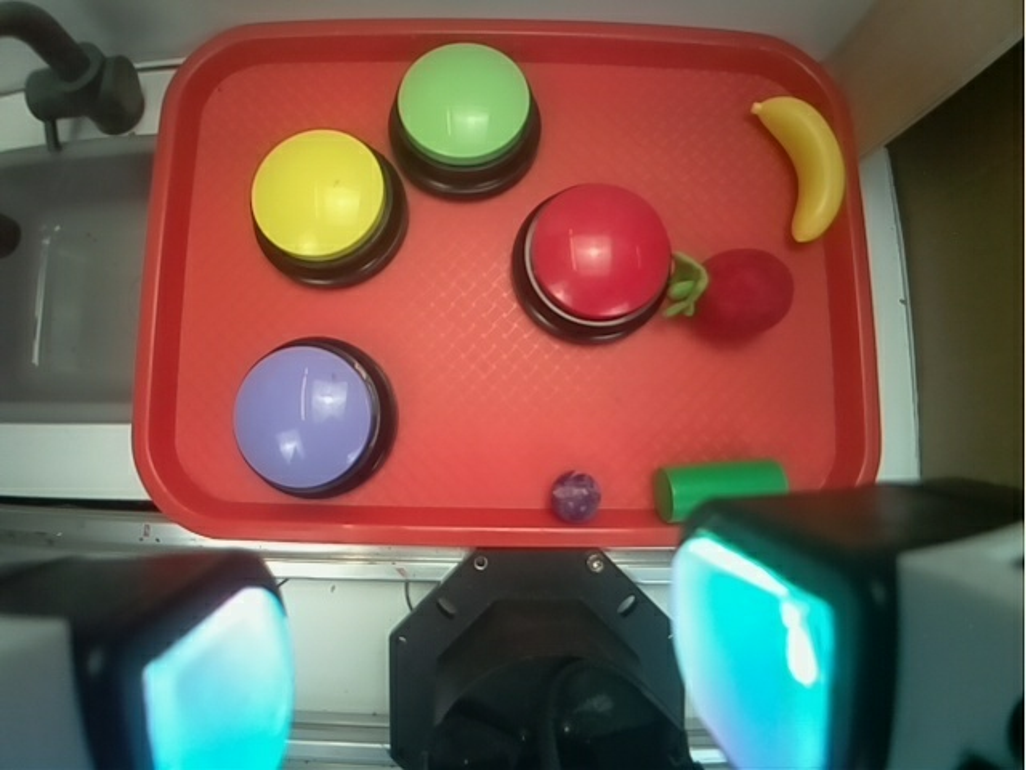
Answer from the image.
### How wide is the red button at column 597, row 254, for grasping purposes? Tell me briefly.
7cm wide.

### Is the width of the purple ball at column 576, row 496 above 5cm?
Nope.

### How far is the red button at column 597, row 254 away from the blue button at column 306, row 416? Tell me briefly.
About 16cm apart.

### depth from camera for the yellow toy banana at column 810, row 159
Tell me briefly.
29cm.

